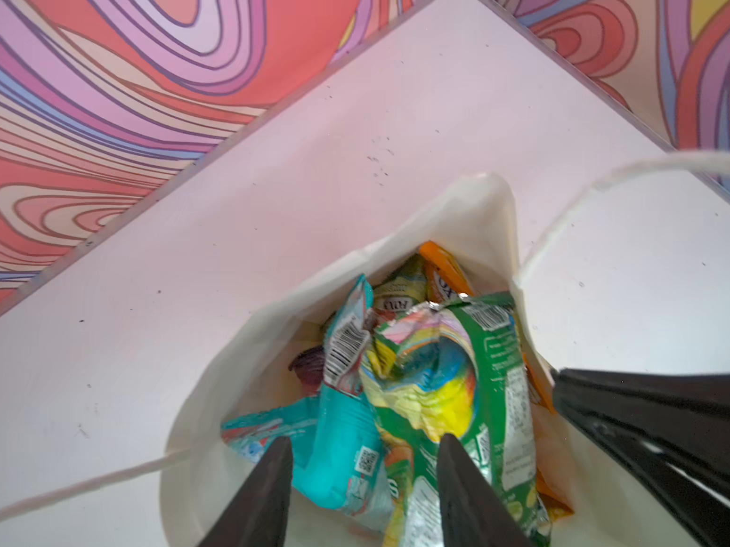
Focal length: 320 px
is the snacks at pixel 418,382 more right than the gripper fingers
yes

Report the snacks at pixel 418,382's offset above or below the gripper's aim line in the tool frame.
2.0 centimetres down

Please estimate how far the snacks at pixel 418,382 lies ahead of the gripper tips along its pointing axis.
approximately 4.9 centimetres

